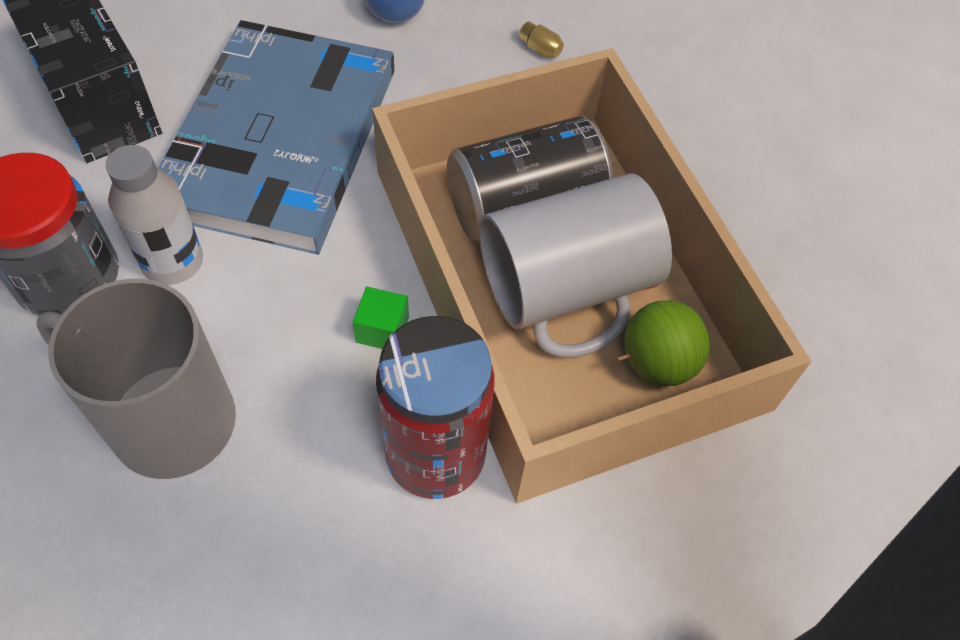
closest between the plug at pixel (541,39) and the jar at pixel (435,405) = the jar
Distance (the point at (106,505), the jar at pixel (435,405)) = 10 inches
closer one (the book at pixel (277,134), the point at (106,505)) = the point at (106,505)
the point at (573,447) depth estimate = 22 inches
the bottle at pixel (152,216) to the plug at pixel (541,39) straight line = 15 inches
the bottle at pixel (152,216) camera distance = 24 inches
